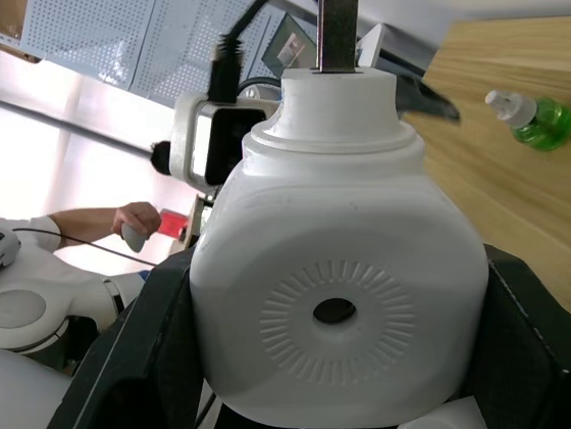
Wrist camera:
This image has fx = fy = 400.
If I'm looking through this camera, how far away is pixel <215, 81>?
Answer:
19.9 centimetres
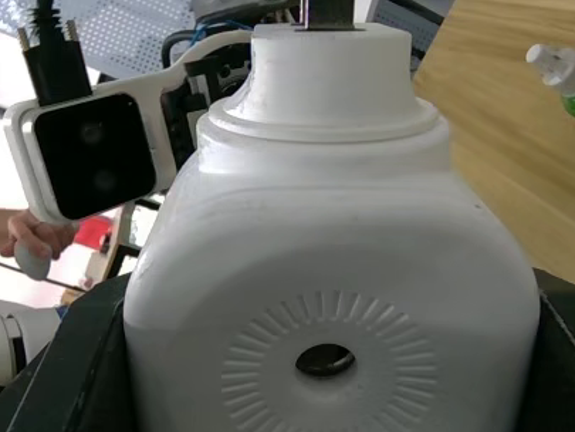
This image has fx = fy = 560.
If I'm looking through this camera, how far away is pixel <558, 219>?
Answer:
39.5 centimetres
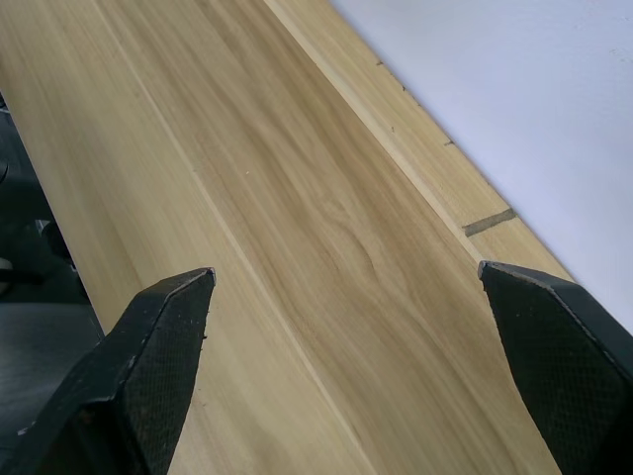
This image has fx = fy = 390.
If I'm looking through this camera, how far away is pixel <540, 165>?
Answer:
27.2 centimetres
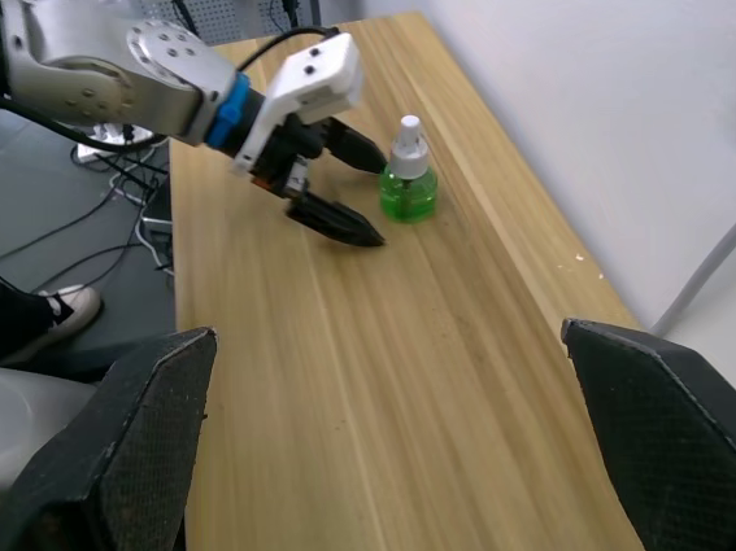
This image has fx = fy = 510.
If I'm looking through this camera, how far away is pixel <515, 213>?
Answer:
39.3 centimetres
